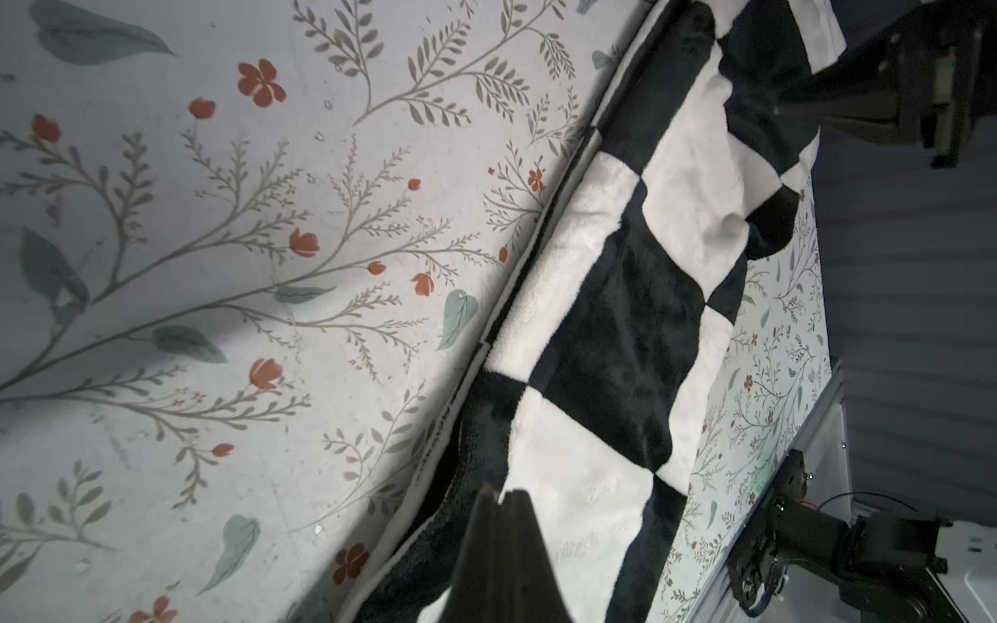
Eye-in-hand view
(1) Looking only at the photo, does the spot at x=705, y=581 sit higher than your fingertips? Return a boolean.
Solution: false
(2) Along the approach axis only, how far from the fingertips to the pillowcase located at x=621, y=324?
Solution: 14.1 centimeters
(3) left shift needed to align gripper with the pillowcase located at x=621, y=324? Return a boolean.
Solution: false
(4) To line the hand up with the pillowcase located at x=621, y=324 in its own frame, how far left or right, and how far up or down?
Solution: 8.3 centimeters right, 2.5 centimeters down
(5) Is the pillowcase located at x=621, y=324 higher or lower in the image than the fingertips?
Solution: higher
